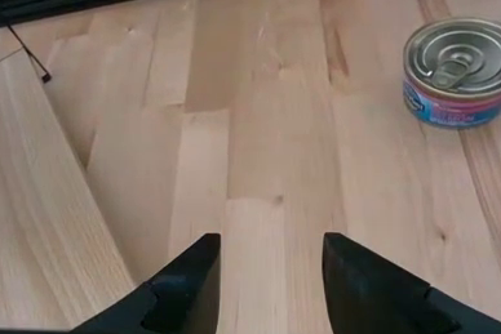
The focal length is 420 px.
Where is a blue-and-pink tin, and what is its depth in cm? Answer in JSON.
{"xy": [466, 71], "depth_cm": 30.6}
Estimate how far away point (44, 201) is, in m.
0.33
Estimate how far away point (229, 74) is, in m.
0.42
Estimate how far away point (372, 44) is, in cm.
39.5
